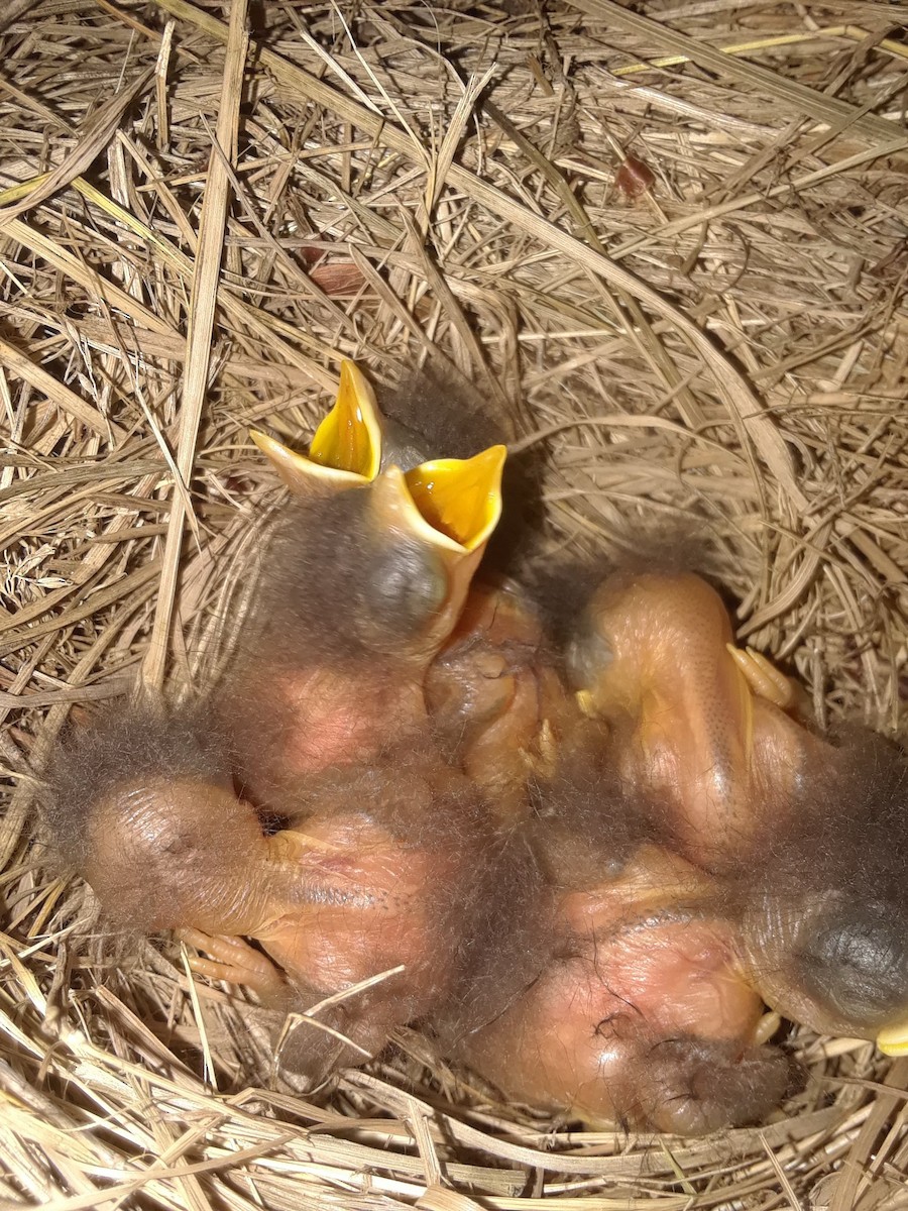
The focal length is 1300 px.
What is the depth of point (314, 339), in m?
0.139
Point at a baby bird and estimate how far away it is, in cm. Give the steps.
Pixel: (289, 884)
Opposite edges: (48, 779), (495, 1004)
Size in pixels = sqrt((495 - 48)^2 + (1004 - 779)^2) = 500 px
True size ≈ 4.8 cm
Distance from the camera = focal length * true size / size in pixels = 1300 * 4.8 / 500 = 12.5 cm
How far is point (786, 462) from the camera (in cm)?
14.2
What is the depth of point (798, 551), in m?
0.145
